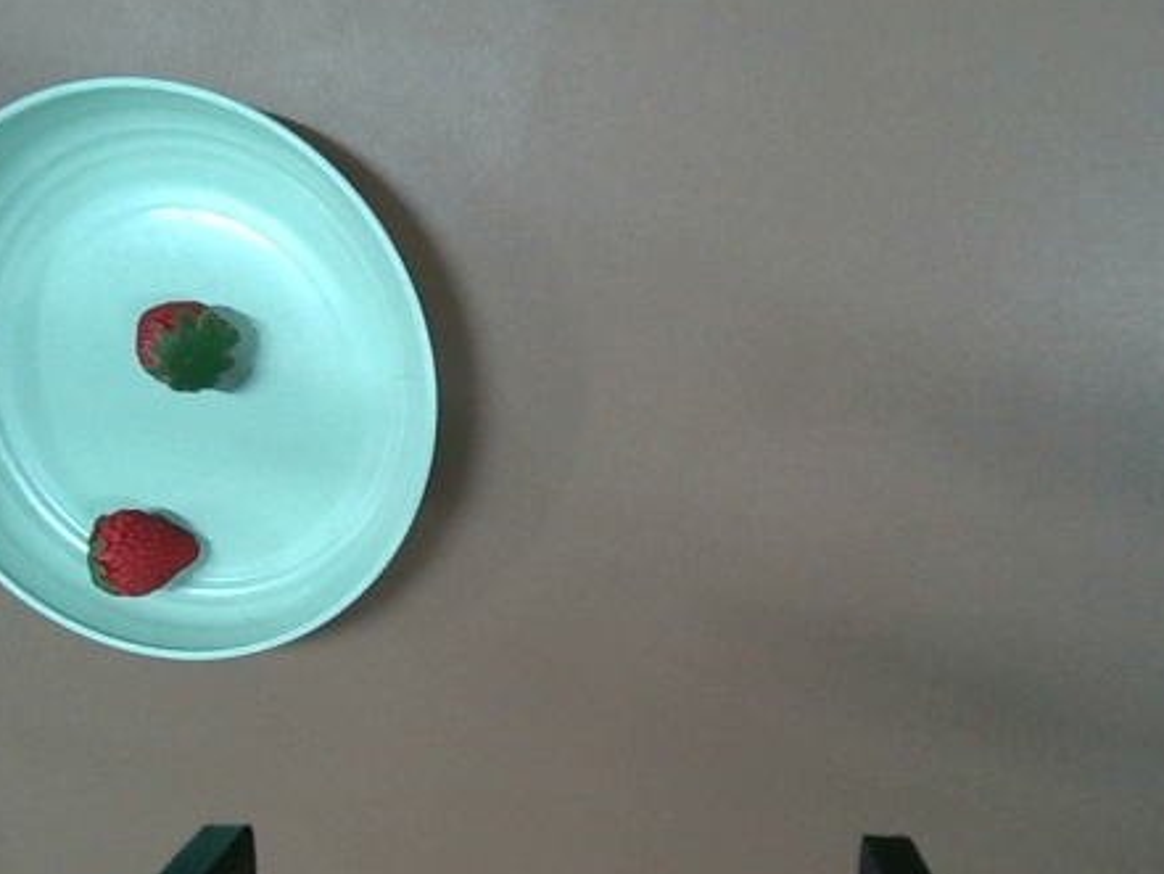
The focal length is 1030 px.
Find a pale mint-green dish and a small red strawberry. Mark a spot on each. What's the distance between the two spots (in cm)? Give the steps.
Pale mint-green dish: at (101, 201), depth: about 35.1 cm
Small red strawberry: at (135, 547), depth: about 36.4 cm
Offset in the image plane: about 12.0 cm
Depth offset = 36.4 - 35.1 = 1.3 cm
Total distance = sqrt(offset in the image plane^2 + depth offset^2) = sqrt(12.0^2 + 1.3^2) = 12.1 cm
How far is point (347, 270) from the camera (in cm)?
34.6
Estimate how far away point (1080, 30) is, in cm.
31.3
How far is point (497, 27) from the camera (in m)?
0.330
